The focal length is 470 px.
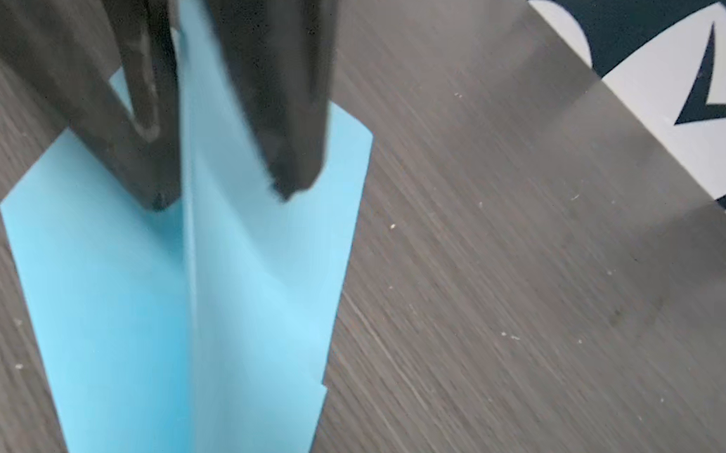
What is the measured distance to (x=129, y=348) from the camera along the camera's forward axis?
0.103 metres

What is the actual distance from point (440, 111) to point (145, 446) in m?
0.221

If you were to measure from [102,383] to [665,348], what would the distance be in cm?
26.2

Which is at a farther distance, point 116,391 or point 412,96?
point 412,96

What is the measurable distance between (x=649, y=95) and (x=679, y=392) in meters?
0.303

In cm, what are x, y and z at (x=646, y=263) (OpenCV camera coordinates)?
(14.4, 2.1, 31.5)

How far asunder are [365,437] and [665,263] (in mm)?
255

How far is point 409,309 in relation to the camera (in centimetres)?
17.5

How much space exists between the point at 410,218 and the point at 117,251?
12.2 centimetres

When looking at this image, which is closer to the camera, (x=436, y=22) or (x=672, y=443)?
(x=672, y=443)

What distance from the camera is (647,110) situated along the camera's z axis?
0.494 meters

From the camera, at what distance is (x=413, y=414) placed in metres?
0.151

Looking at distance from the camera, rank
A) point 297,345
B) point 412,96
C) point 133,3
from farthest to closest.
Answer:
point 412,96 > point 297,345 > point 133,3

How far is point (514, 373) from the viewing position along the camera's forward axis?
7.56 inches

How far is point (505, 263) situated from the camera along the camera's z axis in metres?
0.229

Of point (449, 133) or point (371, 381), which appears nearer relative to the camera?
point (371, 381)

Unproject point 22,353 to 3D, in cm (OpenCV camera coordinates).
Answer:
(-7.5, 2.6, 8.7)

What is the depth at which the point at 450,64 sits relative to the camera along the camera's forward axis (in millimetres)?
314

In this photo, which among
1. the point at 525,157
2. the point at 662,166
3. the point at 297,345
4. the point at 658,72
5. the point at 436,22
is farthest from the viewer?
the point at 658,72

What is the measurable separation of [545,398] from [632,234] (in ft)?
0.531

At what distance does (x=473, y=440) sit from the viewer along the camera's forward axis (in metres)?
0.161

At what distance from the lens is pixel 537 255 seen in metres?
0.248

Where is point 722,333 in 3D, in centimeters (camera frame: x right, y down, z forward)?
(18.1, 5.6, 32.0)
